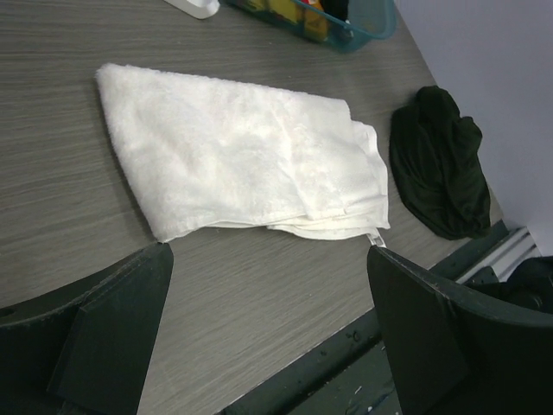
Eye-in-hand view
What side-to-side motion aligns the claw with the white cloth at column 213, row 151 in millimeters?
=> Best guess: 66 mm left.
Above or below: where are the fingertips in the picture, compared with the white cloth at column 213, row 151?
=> In the picture, the fingertips are below the white cloth at column 213, row 151.
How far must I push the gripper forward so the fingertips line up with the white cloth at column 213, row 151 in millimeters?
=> That'd be 212 mm.
